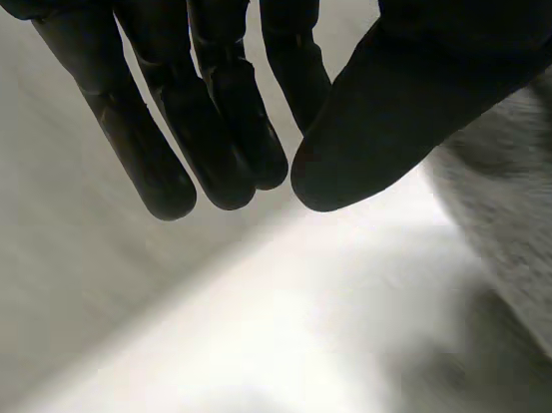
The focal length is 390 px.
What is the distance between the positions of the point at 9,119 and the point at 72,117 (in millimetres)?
77

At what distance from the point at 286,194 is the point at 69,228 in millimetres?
396

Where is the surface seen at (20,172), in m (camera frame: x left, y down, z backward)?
(0.345, -0.046, -0.524)

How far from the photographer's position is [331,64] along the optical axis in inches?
33.76

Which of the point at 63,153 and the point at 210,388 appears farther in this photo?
the point at 63,153

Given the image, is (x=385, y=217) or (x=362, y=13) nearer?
(x=385, y=217)

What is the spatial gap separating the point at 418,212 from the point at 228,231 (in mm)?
341

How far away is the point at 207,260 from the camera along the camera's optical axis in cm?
68.3

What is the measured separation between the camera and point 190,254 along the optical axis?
0.665m

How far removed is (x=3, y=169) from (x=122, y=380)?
31.7 cm

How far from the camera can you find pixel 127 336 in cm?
56.4

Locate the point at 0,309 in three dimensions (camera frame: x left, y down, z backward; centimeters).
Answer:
(36.4, 13.7, -50.9)

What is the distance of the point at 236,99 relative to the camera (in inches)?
5.43

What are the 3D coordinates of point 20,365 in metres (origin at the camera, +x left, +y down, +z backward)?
(0.346, 0.216, -0.520)

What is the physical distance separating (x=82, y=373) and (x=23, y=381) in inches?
3.15

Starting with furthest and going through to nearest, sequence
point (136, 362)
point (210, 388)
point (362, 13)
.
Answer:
1. point (362, 13)
2. point (136, 362)
3. point (210, 388)

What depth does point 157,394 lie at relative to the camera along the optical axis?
408 mm

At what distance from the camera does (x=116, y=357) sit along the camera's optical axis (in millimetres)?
522

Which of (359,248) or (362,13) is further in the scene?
(362,13)

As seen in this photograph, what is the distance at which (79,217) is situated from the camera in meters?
0.565

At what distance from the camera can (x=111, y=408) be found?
1.383 ft

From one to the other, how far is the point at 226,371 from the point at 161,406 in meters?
0.073

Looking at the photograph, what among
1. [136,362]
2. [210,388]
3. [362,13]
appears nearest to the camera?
[210,388]
